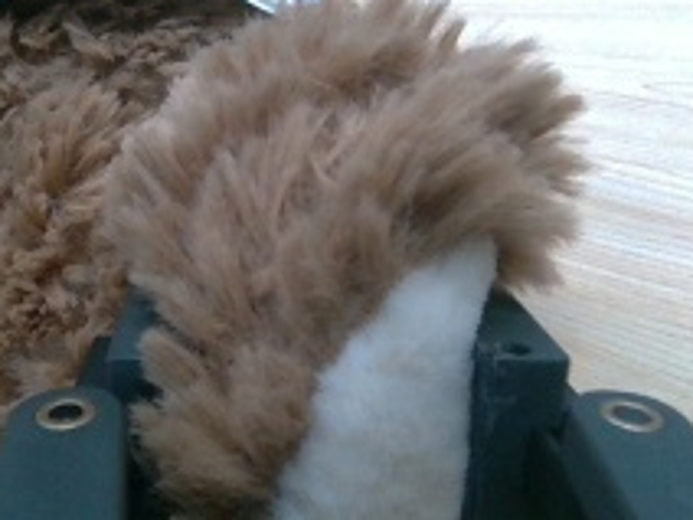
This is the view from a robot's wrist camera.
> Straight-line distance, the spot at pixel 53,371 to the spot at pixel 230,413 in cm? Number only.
4.4
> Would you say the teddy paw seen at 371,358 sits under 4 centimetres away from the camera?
No
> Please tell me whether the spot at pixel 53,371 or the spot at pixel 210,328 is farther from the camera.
spot at pixel 53,371
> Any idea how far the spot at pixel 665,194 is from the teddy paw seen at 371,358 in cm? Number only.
17.6
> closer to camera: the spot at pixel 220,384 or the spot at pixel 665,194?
spot at pixel 220,384
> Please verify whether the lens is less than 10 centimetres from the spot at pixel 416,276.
Yes
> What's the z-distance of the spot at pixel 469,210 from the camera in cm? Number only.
8.1
